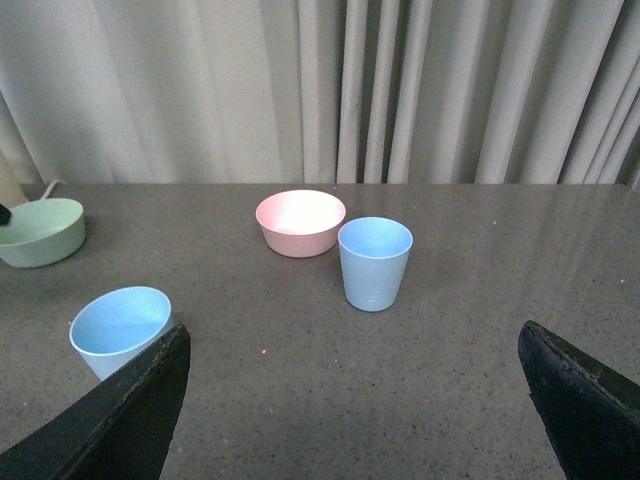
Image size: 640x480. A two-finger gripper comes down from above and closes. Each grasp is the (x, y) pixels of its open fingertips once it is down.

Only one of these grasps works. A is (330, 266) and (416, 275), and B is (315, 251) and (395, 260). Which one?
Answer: A

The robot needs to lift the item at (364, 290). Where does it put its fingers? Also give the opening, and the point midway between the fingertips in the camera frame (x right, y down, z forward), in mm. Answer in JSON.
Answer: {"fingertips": [[329, 268], [416, 278]], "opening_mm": 90, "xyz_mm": [54, 30, 412]}

